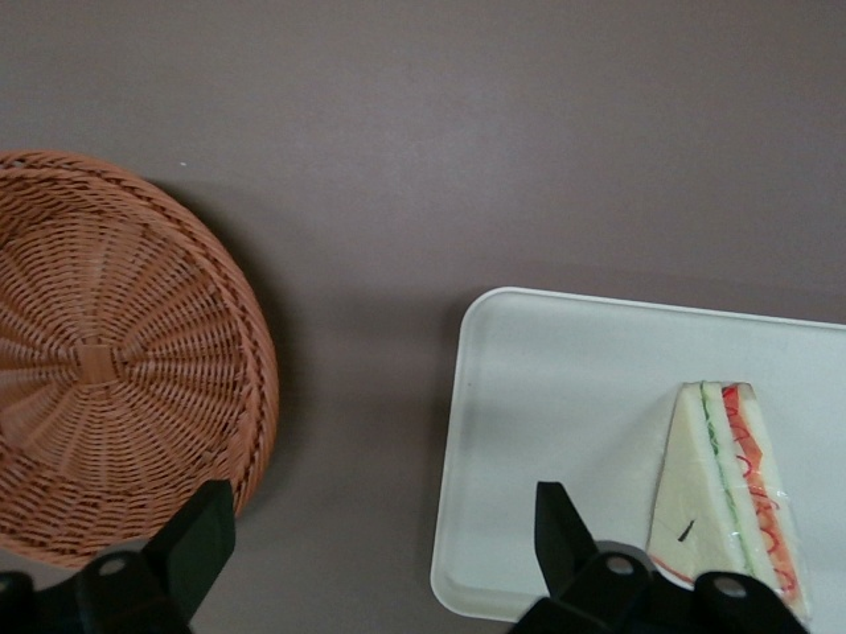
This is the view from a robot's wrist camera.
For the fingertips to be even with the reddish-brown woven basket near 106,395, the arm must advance 21.9 centimeters.
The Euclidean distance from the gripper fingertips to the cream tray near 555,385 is 23.9 centimeters.
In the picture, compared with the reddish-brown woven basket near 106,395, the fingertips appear lower.
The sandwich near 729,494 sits 32.0 centimeters from the camera.
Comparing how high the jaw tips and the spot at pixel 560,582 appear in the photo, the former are higher.
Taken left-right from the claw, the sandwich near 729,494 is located 20.3 centimeters right.
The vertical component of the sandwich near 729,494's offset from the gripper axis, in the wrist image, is 8.0 centimeters down.
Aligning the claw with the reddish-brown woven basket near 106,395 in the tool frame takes 22.8 centimeters left and 3.8 centimeters down.
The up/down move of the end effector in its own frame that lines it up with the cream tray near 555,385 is 2.8 centimeters down.
